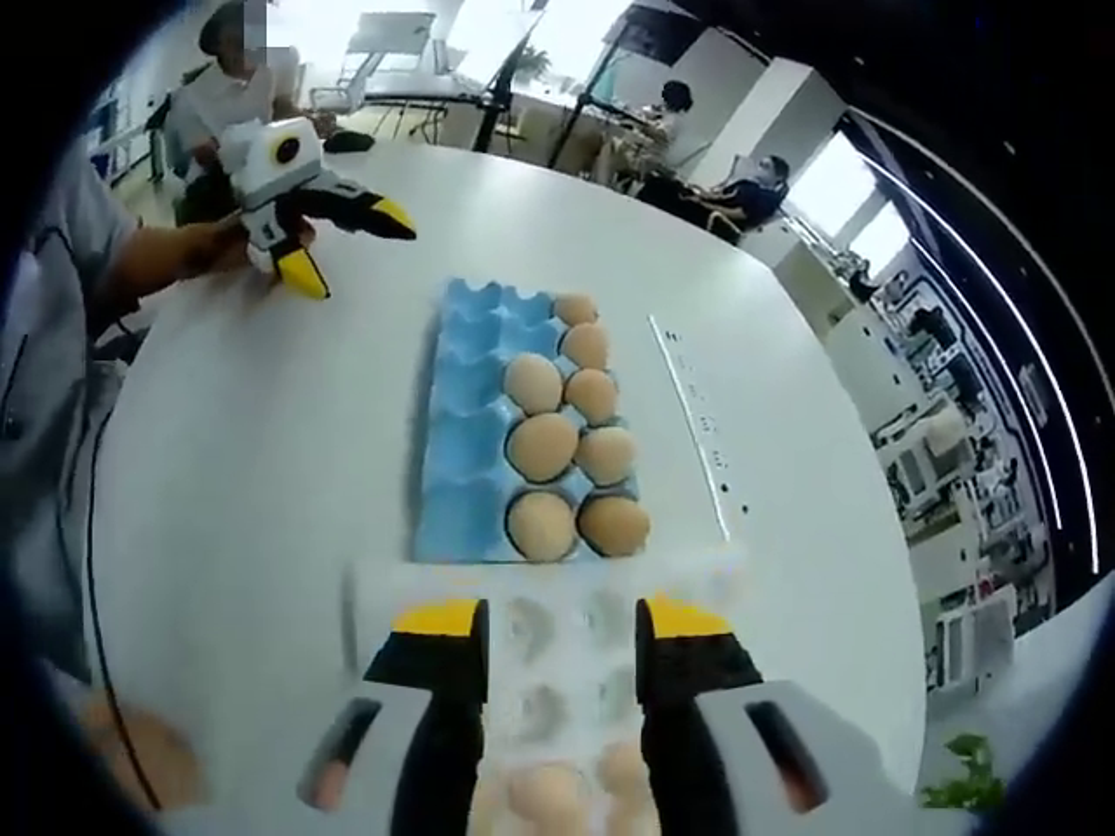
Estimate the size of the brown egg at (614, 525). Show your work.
Real span: about 3.8 cm
Edge pixels: (614, 497), (614, 556)
Span in the image = 556 - 497 = 59 px
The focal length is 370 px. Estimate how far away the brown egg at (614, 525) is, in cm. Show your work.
Depth = focal length * real span / span in the image = 370 * 3.8 / 59 = 23.8 cm
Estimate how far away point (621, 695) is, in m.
0.182
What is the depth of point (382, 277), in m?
0.317
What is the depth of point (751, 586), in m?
0.308
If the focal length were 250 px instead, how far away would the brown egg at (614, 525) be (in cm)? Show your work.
Depth = focal length * real span / span in the image = 250 * 3.8 / 59 = 16.1 cm
